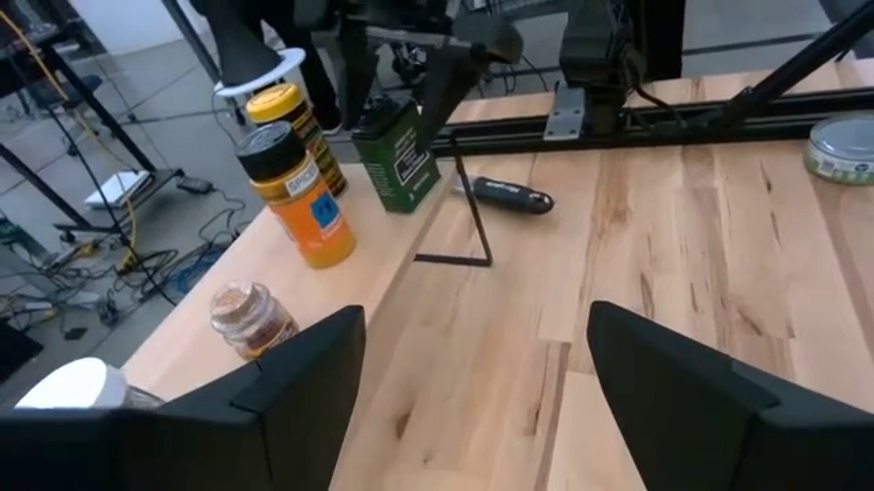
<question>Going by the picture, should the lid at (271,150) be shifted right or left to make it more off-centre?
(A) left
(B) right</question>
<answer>(A)</answer>
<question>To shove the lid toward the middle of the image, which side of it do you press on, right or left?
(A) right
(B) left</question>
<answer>(B)</answer>
